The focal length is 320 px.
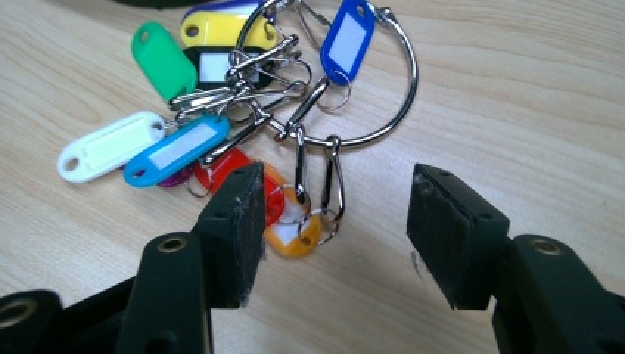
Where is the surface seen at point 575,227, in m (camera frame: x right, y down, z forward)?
(0.113, 0.022, 0.136)

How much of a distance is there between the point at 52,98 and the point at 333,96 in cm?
13.6

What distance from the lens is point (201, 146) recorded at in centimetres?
13.2

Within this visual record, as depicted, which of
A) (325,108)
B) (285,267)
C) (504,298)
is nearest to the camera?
(504,298)

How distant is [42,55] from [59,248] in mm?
100

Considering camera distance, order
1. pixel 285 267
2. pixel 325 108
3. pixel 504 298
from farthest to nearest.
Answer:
1. pixel 325 108
2. pixel 285 267
3. pixel 504 298

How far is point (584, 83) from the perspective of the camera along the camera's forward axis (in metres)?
0.155

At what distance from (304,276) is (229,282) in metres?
0.062

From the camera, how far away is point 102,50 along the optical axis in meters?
0.162

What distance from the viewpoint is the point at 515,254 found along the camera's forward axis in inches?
2.63

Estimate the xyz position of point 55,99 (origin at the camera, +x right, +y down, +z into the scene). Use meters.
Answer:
(-0.124, -0.037, 0.154)

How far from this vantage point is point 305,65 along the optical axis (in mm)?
149

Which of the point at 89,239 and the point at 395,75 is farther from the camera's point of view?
the point at 395,75

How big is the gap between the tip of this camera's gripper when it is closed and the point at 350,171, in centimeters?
3.3

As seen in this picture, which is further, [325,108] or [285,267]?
[325,108]

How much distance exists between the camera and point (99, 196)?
0.140 m

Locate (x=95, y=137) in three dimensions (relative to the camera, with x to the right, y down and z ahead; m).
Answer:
(-0.098, -0.017, 0.144)

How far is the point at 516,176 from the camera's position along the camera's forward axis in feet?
0.467

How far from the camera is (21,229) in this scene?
136mm

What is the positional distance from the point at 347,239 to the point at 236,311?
0.174 ft

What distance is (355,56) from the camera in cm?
15.3

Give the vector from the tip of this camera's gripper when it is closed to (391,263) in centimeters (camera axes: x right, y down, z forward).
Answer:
(2.4, 2.9, 2.0)

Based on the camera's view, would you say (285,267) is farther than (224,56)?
No

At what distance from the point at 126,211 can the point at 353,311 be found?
0.344 feet

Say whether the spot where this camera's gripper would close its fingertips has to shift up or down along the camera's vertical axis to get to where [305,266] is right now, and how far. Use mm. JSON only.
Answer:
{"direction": "down", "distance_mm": 30}

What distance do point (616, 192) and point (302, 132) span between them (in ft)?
0.462

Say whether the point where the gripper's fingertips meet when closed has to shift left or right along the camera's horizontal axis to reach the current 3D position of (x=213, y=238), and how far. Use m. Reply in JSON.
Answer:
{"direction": "left", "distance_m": 0.031}
